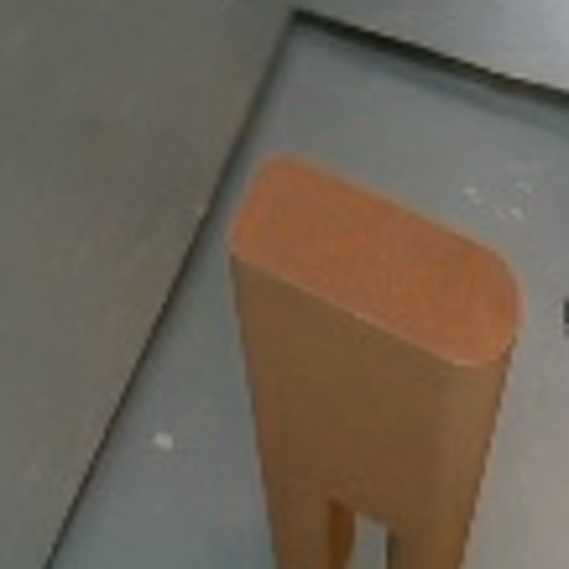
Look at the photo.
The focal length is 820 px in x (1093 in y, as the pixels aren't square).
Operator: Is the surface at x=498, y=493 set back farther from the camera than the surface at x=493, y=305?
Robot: Yes
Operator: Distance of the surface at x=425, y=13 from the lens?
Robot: 0.398 metres
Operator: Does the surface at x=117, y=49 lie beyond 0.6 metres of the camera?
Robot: No
